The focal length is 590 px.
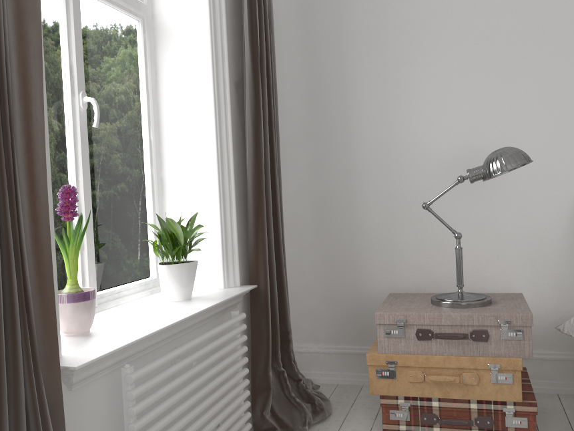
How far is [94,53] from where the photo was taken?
2.36 metres

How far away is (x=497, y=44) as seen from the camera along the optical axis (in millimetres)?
3069

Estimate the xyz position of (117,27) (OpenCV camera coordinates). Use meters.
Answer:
(-0.72, -0.80, 2.52)

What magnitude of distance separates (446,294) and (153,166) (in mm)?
1482

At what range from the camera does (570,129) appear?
9.80 ft

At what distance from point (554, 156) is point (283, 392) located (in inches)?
71.0

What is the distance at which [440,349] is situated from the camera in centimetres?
253

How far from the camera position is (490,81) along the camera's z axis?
10.1ft

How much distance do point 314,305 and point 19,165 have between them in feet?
7.52

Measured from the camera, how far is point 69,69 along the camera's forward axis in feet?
7.16

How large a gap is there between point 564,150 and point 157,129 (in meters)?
2.03

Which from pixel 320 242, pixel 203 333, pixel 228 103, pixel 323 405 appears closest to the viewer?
pixel 203 333

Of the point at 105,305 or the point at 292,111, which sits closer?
the point at 105,305

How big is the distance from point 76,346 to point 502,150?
6.19ft

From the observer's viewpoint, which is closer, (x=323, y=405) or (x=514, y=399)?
(x=514, y=399)

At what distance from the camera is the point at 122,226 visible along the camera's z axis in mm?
2503

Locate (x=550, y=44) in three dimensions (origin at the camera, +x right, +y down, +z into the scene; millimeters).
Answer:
(1340, -870, 2995)

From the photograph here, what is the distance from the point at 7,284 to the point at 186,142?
4.90ft

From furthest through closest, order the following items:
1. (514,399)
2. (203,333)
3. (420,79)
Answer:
(420,79) → (514,399) → (203,333)

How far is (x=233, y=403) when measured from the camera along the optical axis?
2.39 meters

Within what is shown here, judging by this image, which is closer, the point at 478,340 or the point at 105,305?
the point at 105,305

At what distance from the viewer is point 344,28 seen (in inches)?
130

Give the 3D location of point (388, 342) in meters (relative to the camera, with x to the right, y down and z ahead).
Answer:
(0.44, 0.56, 2.59)
